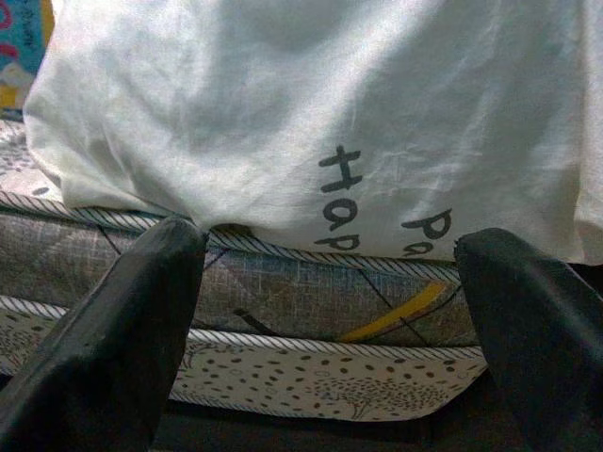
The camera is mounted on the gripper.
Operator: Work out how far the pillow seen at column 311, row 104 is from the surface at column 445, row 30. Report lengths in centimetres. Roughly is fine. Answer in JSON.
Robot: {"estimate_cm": 5}
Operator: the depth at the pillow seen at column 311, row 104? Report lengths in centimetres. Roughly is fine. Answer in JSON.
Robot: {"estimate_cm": 15}
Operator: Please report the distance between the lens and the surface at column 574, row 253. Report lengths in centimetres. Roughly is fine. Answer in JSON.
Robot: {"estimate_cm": 18}
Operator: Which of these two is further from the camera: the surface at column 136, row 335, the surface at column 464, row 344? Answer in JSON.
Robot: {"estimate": "surface at column 464, row 344"}
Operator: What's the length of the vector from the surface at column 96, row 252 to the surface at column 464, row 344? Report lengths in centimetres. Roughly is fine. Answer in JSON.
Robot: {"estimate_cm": 23}
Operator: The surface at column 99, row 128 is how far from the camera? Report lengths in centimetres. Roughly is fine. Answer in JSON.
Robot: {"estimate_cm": 18}
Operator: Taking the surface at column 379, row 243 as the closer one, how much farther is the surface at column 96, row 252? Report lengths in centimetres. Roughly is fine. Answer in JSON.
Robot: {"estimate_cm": 3}
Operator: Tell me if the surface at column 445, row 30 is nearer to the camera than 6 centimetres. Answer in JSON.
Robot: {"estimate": false}
